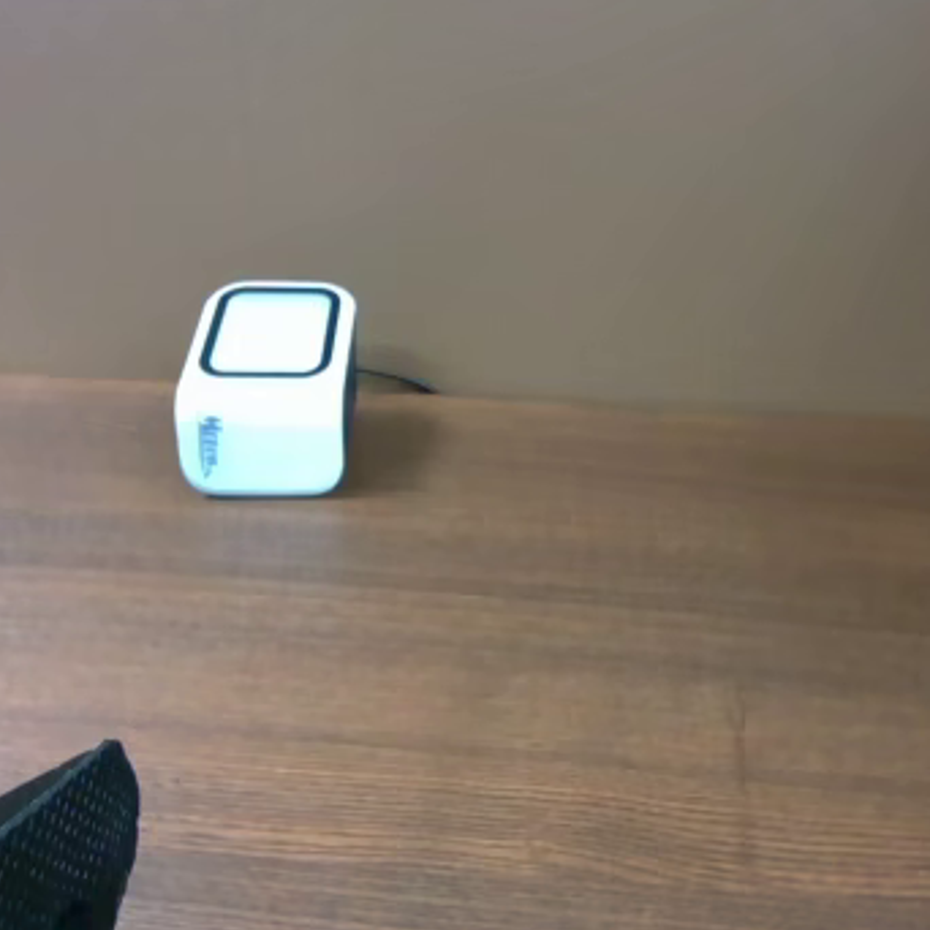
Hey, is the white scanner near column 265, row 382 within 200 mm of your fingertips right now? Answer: No.
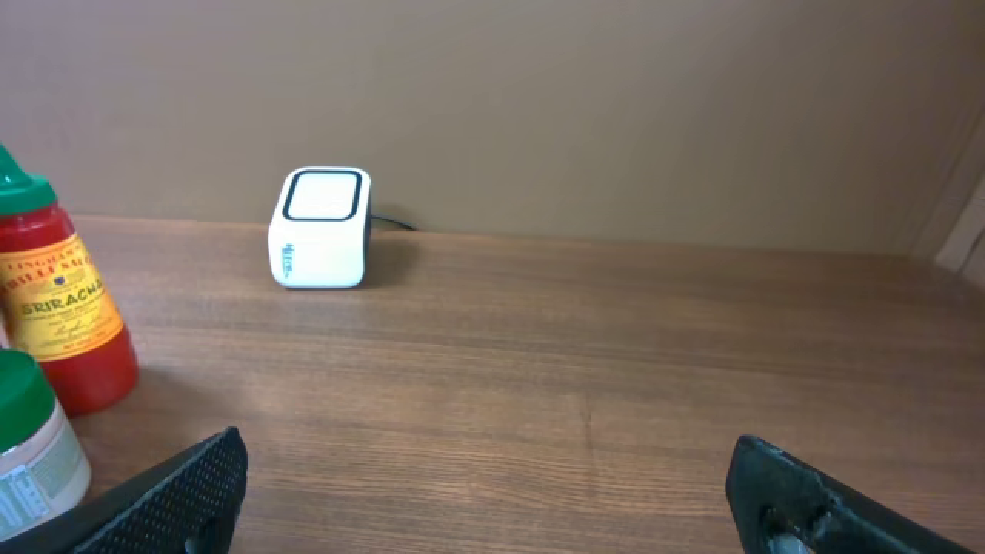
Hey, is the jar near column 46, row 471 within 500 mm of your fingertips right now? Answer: Yes.
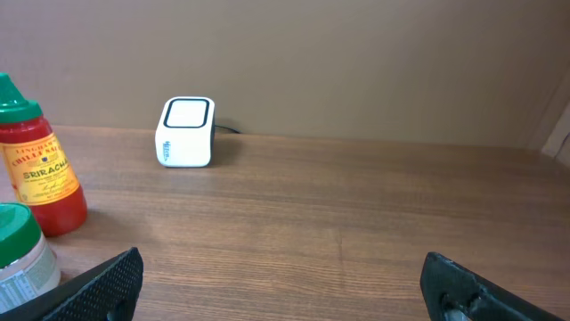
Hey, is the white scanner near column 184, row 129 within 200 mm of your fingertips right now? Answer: No.
